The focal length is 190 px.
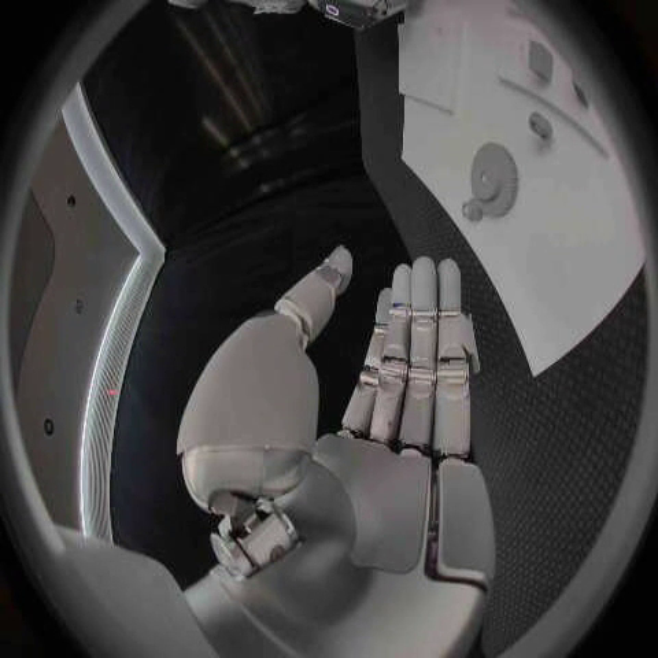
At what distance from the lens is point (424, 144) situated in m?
0.217

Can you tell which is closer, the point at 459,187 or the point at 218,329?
the point at 459,187

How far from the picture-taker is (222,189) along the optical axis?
0.995m

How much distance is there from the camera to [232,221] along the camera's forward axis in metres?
1.156

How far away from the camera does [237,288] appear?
0.897 m

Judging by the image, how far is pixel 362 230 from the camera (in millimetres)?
952

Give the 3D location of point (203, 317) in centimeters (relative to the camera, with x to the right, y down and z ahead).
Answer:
(-69.0, -5.0, 85.4)

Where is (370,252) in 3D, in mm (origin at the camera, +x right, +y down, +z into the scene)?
(193, -301, 871)

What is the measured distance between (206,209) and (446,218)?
1.487 metres

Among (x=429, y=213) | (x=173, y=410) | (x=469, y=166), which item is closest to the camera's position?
(x=469, y=166)

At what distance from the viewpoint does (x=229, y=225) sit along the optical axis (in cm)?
114.2

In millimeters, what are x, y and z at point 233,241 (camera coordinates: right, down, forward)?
(-643, -457, 1060)

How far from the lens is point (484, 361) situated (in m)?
0.198

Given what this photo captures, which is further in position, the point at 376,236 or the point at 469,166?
the point at 376,236

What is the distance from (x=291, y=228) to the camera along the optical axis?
102.3 cm

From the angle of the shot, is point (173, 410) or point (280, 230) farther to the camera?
point (280, 230)

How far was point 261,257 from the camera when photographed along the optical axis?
962mm

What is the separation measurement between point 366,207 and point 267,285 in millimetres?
697

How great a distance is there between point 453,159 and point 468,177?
0.035 meters

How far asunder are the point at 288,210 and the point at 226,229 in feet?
1.560

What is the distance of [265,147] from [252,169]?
0.487 ft

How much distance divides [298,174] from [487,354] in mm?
1269

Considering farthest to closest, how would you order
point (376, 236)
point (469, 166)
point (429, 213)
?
point (376, 236)
point (429, 213)
point (469, 166)
